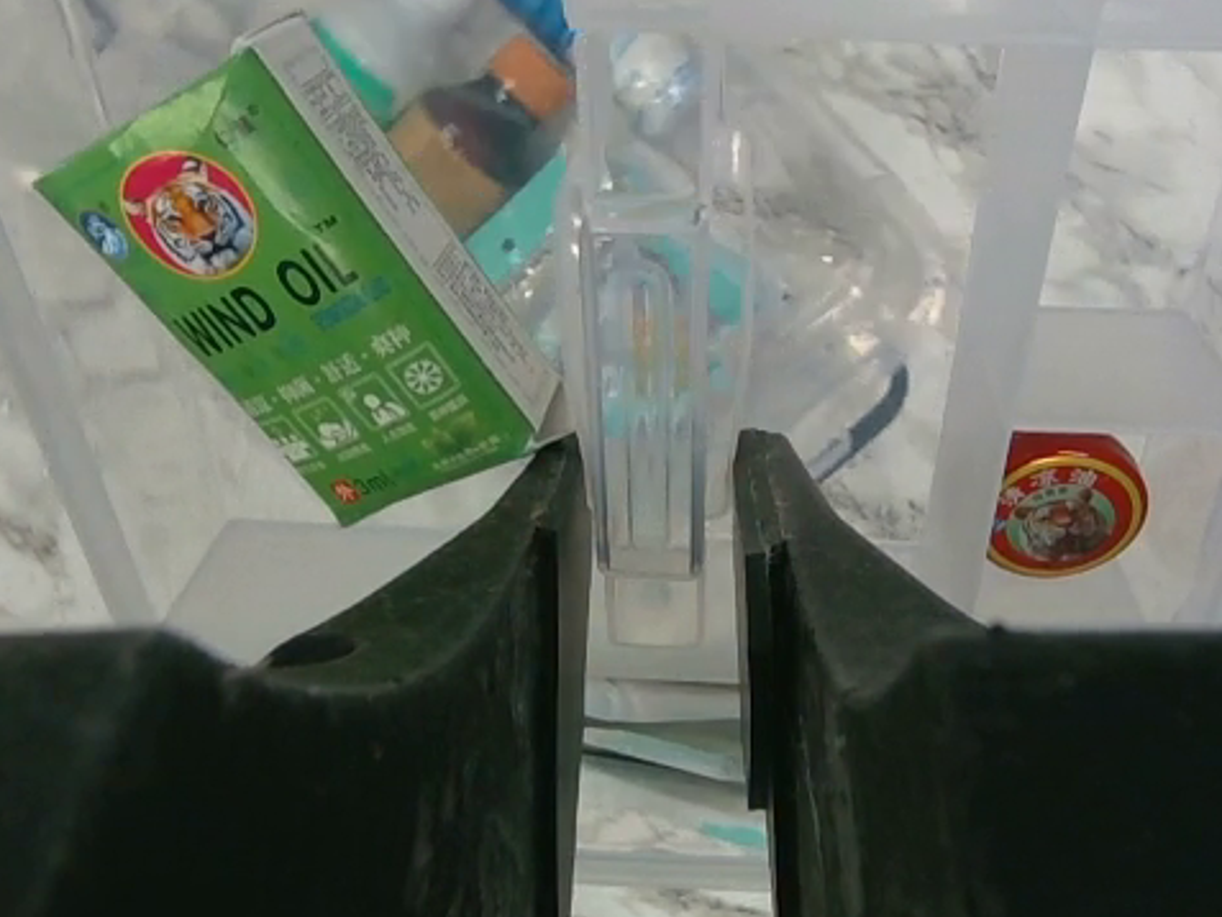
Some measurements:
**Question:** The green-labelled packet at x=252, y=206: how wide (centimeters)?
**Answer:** ~3 centimeters

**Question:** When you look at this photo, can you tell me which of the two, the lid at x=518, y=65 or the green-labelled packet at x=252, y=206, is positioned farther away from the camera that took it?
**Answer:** The lid

